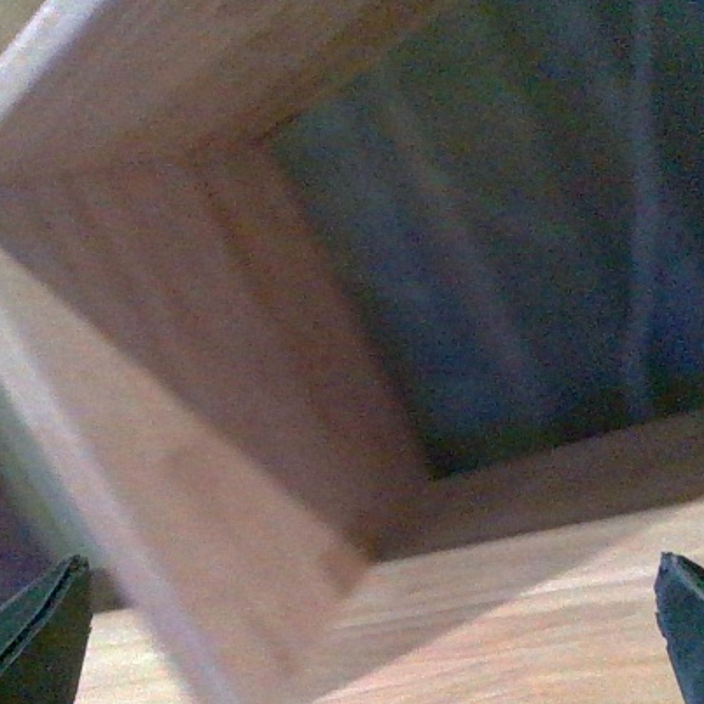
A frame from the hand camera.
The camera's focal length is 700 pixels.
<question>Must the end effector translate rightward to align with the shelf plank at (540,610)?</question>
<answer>Yep</answer>
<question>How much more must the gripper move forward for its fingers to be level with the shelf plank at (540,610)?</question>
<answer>21.7 cm</answer>
